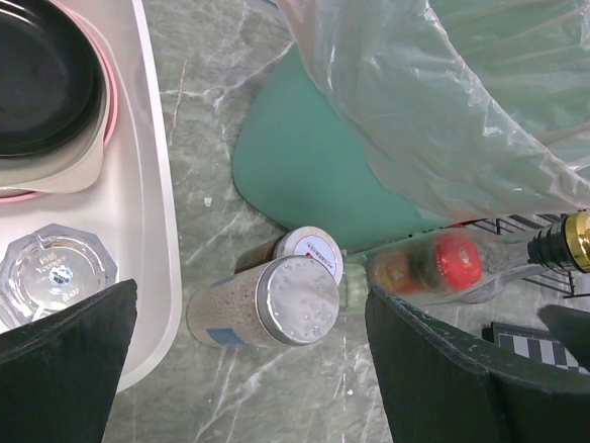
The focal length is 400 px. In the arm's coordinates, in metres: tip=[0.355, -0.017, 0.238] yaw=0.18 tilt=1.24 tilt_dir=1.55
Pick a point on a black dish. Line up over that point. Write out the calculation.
Black dish: pixel (22, 75)
Spot straight below the gripper: (144, 329)
Error right in the image: about -0.112 m
Error up in the image: about 0.191 m
Image right, in the arm's axes = (cos(yaw), sin(yaw)) = (cos(0.18), sin(0.18)) = (0.984, 0.179)
Image up, in the arm's axes = (-sin(yaw), cos(yaw)) = (-0.179, 0.984)
Move = error right * image right + error up * image up = -0.112 * (0.984, 0.179) + 0.191 * (-0.179, 0.984) = (-0.144, 0.168) m
Target = tip + move = (0.355, -0.017) + (-0.144, 0.168) = (0.211, 0.151) m
Distance to move = sqrt((-0.144)^2 + 0.168^2) = 0.221 m
Lined up already (within 0.02 m)? 0.221 >= 0.02, so no
